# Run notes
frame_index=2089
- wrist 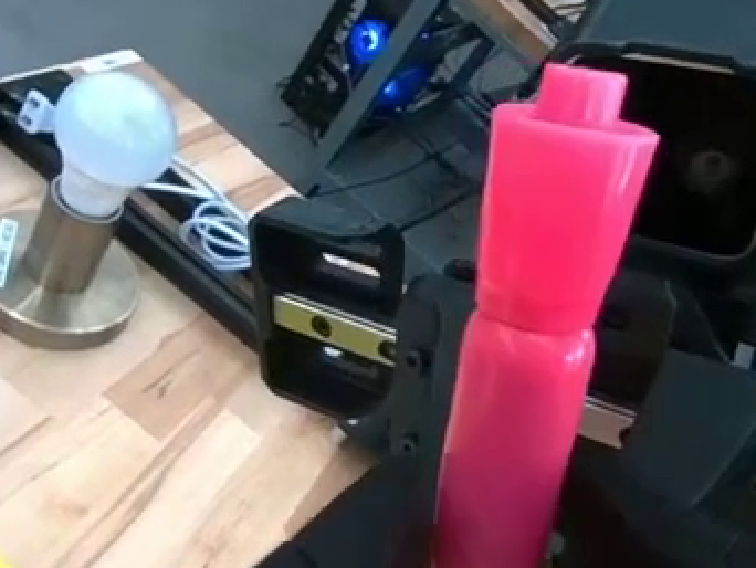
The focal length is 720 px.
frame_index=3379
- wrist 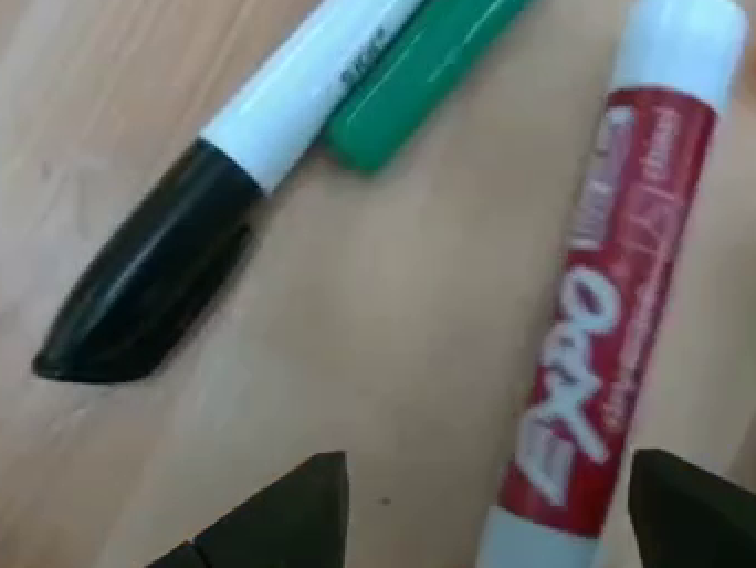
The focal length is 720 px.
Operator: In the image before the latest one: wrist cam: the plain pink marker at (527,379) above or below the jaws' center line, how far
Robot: 24mm up
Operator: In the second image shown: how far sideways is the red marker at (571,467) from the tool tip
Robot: 10mm right
